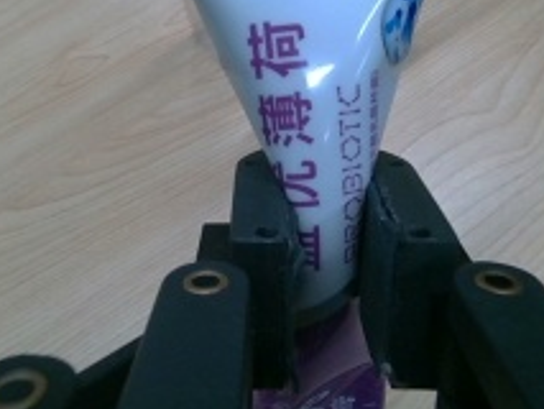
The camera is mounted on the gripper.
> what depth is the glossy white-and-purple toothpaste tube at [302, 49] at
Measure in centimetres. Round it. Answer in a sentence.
Along the camera's viewing axis, the glossy white-and-purple toothpaste tube at [302, 49] is 7 centimetres out.
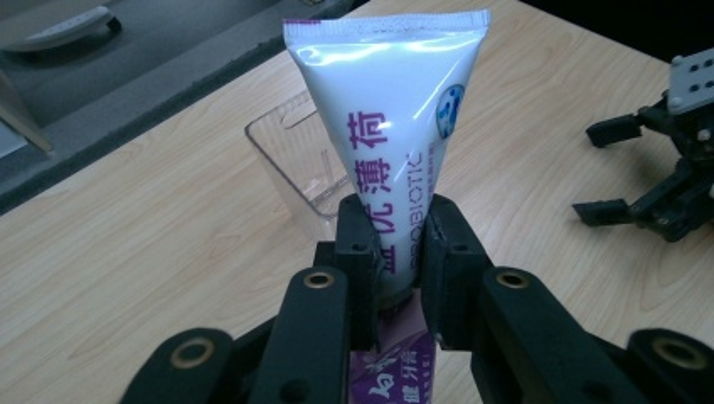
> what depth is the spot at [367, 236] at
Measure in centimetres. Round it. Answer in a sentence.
Along the camera's viewing axis, the spot at [367, 236] is 8 centimetres out.
